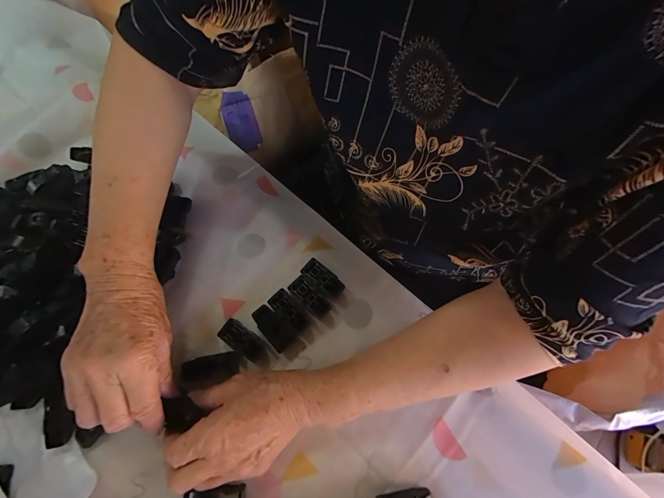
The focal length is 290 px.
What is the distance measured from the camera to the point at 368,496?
26.5 centimetres

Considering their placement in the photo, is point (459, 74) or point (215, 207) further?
point (215, 207)

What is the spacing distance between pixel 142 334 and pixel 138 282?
4.7 cm

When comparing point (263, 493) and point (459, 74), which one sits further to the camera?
point (263, 493)

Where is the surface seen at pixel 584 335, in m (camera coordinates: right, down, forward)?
(0.184, 0.063, 0.211)

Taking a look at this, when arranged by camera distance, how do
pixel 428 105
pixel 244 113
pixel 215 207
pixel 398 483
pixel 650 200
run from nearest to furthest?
pixel 650 200 < pixel 428 105 < pixel 398 483 < pixel 215 207 < pixel 244 113

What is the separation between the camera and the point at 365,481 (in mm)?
269

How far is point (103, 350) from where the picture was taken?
22.2 centimetres

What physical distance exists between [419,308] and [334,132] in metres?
0.21

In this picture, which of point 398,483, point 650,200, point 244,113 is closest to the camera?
point 650,200

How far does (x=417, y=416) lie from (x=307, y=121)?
1.451 feet

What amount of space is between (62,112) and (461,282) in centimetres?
58.5

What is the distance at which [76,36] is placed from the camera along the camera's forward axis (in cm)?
44.6

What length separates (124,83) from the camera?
25.0cm

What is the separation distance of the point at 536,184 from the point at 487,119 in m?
0.06

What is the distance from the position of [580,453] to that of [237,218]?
425 mm

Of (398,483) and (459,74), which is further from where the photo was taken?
(398,483)

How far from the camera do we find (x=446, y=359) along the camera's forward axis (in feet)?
0.78

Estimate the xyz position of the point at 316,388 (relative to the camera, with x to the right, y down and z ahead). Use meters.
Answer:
(-0.014, 0.120, 0.248)

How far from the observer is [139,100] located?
0.25 metres

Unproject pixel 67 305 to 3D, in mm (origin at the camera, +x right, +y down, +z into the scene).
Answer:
(-269, 58, 294)

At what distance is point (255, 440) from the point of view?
0.24 metres

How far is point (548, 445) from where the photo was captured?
0.902 ft
